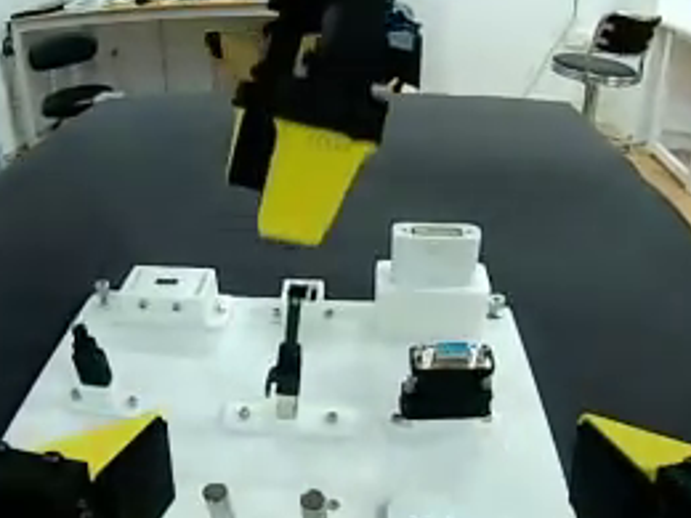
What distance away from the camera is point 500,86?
279.9 cm

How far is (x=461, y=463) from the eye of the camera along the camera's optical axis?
0.225m

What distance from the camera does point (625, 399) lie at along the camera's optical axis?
25.4cm

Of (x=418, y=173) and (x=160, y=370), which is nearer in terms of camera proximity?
(x=160, y=370)

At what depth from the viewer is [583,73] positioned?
1888 millimetres

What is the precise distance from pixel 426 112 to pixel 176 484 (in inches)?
23.15

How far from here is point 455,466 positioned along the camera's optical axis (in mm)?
223

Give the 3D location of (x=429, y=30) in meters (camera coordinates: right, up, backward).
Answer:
(0.430, 1.182, -2.714)

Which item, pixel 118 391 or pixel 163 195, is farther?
pixel 163 195

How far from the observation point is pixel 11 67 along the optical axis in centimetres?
227.1

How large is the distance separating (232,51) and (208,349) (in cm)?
158.8

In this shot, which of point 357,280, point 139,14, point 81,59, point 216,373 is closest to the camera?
point 216,373

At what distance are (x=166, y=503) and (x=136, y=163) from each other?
0.475 m

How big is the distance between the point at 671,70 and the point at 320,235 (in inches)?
115.23

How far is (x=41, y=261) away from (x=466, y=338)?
0.989ft

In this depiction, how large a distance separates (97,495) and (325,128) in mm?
106

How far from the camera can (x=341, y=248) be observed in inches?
15.36

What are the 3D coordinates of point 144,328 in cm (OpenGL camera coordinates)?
(-11.3, -4.0, -30.0)

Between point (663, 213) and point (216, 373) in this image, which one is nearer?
point (216, 373)

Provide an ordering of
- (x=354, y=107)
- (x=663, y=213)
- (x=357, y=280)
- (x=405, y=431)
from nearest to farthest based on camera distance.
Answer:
(x=354, y=107) → (x=405, y=431) → (x=357, y=280) → (x=663, y=213)

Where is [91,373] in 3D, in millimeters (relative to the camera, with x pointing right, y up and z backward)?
(-117, -54, -237)

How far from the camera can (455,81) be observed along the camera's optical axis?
2816 millimetres

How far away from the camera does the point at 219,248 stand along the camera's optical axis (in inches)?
15.41
